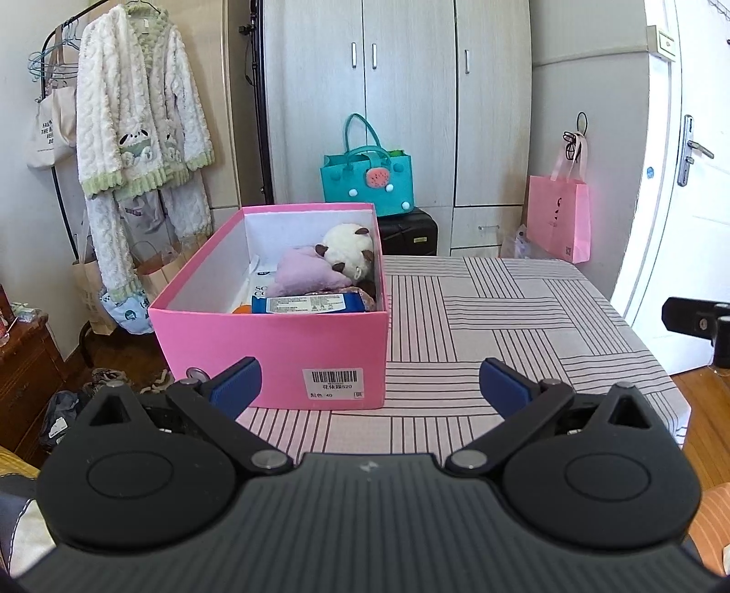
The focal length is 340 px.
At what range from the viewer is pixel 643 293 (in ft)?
2.724

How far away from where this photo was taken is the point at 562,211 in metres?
0.988

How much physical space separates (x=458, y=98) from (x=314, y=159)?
0.592 meters

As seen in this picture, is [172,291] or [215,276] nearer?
[172,291]

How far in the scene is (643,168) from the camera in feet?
2.143

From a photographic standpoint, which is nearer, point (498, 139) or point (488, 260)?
point (488, 260)

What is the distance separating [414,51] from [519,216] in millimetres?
828

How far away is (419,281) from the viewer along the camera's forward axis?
1.680 ft

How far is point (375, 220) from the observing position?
1.418 feet

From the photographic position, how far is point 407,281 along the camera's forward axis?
20.17 inches

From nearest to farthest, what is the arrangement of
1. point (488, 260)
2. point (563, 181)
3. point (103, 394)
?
point (103, 394) → point (488, 260) → point (563, 181)

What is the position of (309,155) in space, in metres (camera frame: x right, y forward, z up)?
(-0.208, 1.160, 0.456)

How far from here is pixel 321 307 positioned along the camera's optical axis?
0.386 m

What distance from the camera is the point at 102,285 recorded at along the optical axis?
3.428ft

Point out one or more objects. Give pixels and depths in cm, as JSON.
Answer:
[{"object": "striped table", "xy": [502, 319], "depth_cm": 42.1}, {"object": "pink box", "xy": [273, 337], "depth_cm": 25.0}, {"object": "cream plush", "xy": [349, 246], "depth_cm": 45.3}]

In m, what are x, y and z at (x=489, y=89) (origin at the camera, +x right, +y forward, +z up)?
(0.475, 1.111, 0.748)

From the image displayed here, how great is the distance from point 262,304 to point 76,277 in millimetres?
1326

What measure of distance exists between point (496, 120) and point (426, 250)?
2.018 ft
